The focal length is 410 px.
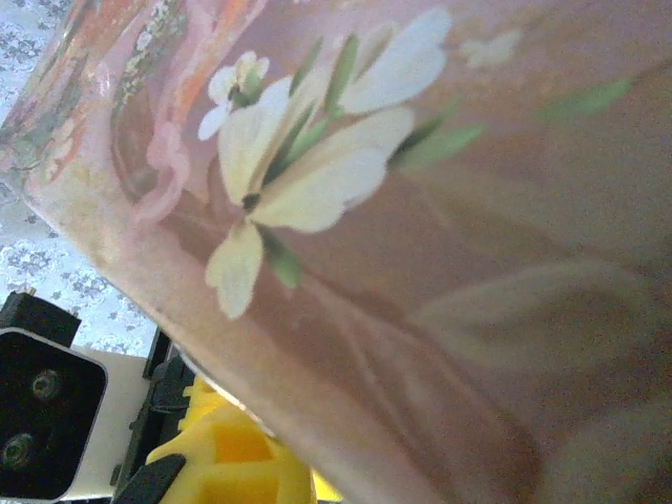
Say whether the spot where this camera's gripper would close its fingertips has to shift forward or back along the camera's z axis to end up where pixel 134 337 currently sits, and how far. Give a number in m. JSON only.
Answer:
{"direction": "forward", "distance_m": 0.593}

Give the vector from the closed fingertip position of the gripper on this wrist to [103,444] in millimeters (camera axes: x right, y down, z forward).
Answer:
(-80, 30, 44)

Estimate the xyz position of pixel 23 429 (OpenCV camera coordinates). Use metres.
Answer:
(-0.089, 0.051, 0.116)

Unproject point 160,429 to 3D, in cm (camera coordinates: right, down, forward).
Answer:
(-6.3, 6.3, 14.4)

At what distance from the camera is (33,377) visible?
118mm

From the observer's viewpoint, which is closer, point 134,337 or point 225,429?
point 225,429

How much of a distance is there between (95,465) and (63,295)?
585 millimetres

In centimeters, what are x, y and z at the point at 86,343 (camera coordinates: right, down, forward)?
(-39.5, 14.4, 64.0)

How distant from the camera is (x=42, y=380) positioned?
0.394ft

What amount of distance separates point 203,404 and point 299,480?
0.090m

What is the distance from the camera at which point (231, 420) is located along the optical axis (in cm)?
7.5

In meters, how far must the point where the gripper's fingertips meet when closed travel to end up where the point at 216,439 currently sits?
0.033

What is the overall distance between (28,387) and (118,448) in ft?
0.130

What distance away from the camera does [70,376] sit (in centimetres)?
12.7

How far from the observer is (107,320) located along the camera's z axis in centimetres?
65.8

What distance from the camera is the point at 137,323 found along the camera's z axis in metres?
0.688

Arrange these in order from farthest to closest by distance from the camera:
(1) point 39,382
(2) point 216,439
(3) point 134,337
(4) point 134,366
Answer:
(3) point 134,337 → (4) point 134,366 → (1) point 39,382 → (2) point 216,439

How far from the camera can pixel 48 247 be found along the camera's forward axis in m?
0.600

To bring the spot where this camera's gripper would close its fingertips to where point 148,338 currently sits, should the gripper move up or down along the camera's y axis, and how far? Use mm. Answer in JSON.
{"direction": "down", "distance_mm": 113}

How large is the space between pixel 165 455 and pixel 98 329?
69.0 cm

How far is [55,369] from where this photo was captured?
0.124 meters

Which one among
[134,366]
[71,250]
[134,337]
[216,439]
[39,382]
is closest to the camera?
[216,439]

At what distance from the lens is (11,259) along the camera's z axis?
57.2 centimetres

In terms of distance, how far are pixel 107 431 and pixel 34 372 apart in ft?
0.113

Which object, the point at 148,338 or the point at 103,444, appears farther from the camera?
the point at 148,338
